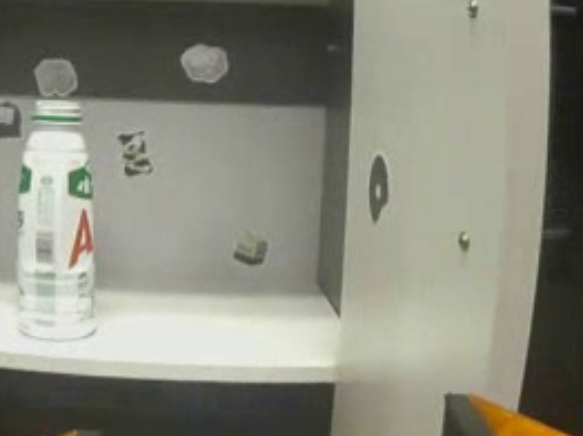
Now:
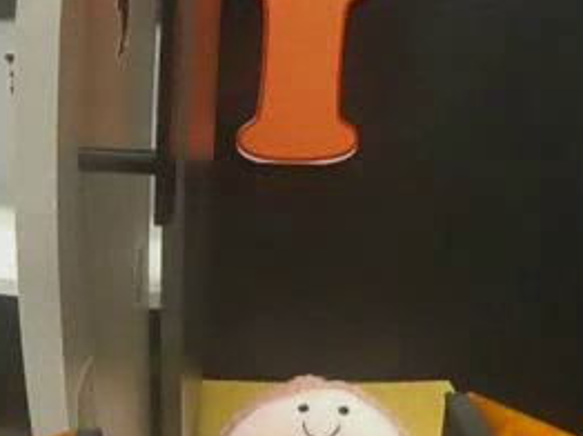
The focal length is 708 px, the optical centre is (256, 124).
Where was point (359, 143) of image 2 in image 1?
hidden
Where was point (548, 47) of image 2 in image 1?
out of view
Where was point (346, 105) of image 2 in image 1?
hidden
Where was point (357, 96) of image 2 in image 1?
hidden
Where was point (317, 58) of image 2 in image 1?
hidden
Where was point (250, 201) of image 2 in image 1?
hidden
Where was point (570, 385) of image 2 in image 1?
out of view
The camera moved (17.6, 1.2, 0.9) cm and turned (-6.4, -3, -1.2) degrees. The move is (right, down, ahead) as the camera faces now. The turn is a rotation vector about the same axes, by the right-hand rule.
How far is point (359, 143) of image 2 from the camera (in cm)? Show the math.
In image 1: hidden, so can't triangulate
Depth ≈ 94.8 cm
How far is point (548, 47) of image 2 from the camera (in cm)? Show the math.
In image 1: out of view, so can't triangulate
Depth ≈ 94.3 cm
